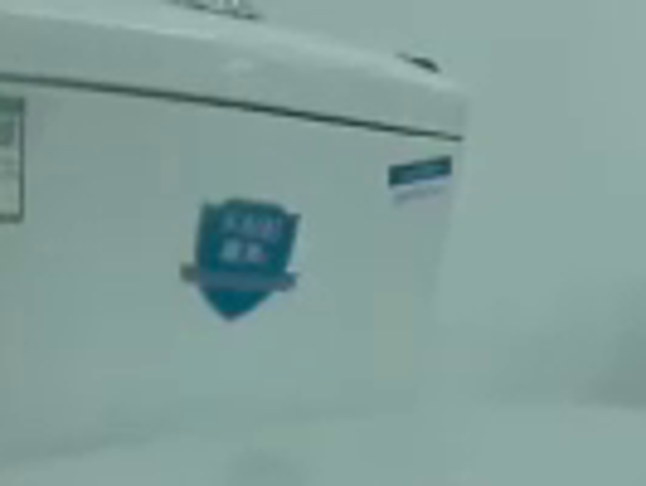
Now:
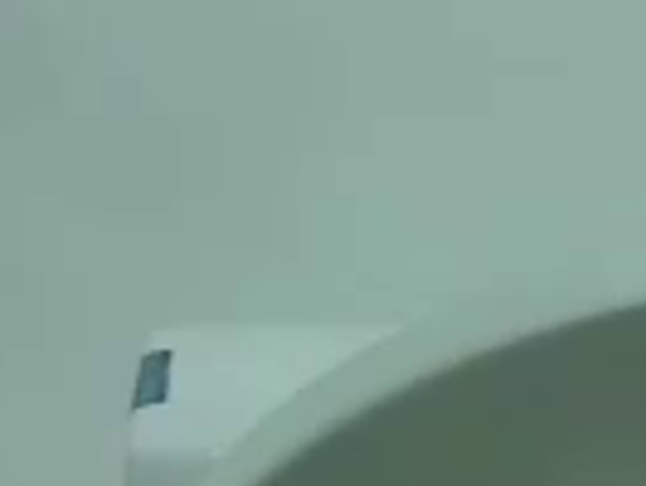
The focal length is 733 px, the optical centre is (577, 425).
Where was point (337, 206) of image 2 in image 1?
out of view
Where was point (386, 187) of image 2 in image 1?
out of view
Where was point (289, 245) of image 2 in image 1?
out of view
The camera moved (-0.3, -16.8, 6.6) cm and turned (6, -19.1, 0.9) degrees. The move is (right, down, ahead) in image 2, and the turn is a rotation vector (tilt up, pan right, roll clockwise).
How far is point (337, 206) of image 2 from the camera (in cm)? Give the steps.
In image 1: out of view, so can't triangulate
Depth ≈ 64.5 cm
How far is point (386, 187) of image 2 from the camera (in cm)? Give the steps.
In image 1: out of view, so can't triangulate
Depth ≈ 65.5 cm
